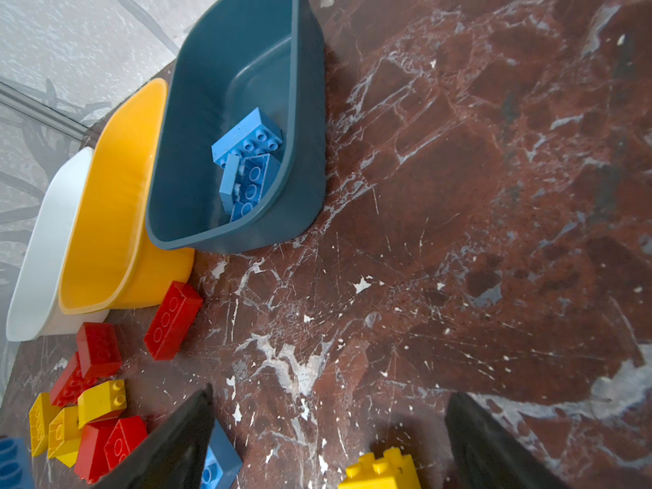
**Question:** So which is further, the yellow brick at 382,469 or the spot at 457,51? Answer in a sentence.
**Answer:** The spot at 457,51 lies farther out.

**Question:** which is nearer, the spot at 640,89 or the spot at 23,332
Tell me briefly.
**Answer:** Closer: the spot at 640,89

**Question:** How far into the scene is the spot at 553,69, counting from the camera? Answer in a sentence.
**Answer:** The spot at 553,69 sits about 167 mm away.

**Question:** Which one is deeper in the image, the spot at 366,98 or the spot at 513,127? Answer in a sentence.
**Answer:** The spot at 366,98 is further away.

**Question:** How much distance separates the camera from the spot at 491,255? Answer in a sentence.
**Answer:** The spot at 491,255 sits about 158 mm away.

**Question:** The spot at 513,127 is how far from the spot at 640,89? Answer in a sentence.
**Answer:** It's about 55 mm.

